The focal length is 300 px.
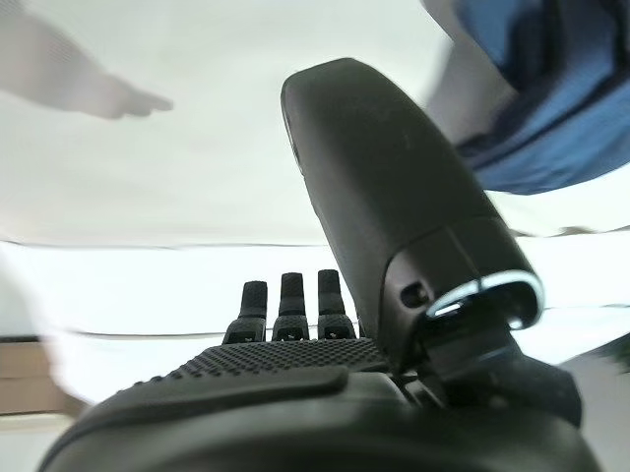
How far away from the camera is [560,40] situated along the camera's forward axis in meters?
0.241

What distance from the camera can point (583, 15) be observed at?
9.05 inches

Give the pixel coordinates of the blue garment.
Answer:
(552, 107)

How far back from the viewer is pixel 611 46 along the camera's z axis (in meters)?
0.236
